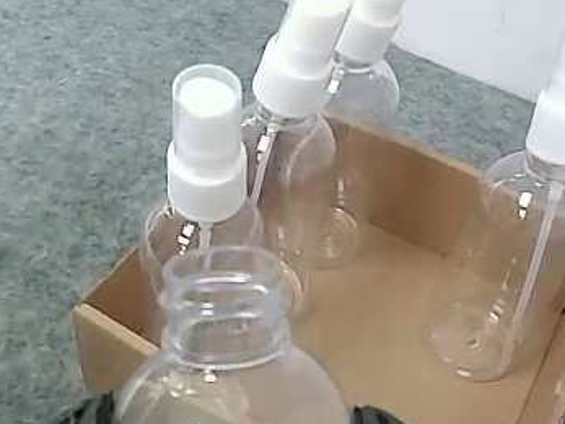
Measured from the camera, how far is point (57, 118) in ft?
1.22

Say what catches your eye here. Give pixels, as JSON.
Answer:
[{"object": "cardboard box", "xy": [557, 369]}]

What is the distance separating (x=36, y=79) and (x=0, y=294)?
0.454ft

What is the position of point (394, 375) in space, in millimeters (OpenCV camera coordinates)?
(49, 71, 316)

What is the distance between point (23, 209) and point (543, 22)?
1.074 ft

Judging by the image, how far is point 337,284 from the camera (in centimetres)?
34.4

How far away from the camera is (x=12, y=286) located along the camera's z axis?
0.30 m

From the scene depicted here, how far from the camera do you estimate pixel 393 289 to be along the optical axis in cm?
34.6

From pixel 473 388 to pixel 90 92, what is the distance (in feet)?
0.79

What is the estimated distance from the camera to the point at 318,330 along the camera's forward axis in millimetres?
326

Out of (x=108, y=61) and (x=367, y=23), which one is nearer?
(x=367, y=23)

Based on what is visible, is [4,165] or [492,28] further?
[492,28]

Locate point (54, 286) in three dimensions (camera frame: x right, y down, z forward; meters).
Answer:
(-0.096, 0.031, 0.304)

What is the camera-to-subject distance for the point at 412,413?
0.31 m

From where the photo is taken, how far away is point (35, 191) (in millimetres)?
337

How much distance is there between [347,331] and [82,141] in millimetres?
159

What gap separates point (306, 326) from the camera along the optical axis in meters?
0.33
